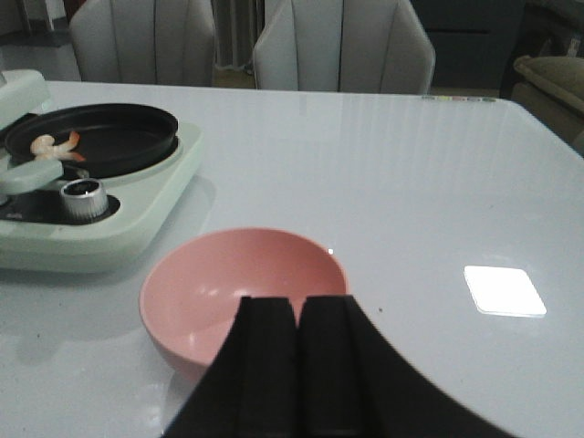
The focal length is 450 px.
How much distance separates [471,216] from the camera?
0.492 m

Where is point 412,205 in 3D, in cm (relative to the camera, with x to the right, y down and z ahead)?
(14.0, -0.3, 50.9)

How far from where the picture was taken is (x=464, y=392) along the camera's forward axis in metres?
0.296

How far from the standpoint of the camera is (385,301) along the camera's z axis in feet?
1.215

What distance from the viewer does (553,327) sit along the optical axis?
34.9cm

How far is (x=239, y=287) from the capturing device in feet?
1.170

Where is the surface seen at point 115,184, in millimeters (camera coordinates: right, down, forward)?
(-157, -21, 409)

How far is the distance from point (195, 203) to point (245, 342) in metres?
0.428

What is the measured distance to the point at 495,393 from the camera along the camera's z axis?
0.969 ft

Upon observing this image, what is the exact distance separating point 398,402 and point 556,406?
283 millimetres

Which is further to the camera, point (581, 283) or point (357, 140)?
point (357, 140)

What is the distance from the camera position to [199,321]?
325 mm

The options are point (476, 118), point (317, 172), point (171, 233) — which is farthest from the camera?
point (476, 118)

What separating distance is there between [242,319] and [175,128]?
42.0 centimetres

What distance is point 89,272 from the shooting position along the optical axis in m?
0.360

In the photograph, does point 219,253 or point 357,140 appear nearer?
point 219,253

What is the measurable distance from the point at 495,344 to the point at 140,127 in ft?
1.422

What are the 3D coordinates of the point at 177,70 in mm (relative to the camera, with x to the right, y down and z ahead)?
(-384, -474, 1554)

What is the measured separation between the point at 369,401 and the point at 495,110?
852 mm

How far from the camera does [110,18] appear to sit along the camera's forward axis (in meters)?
1.508

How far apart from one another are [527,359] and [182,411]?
0.319 meters

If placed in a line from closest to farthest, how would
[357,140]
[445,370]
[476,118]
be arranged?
[445,370] → [357,140] → [476,118]
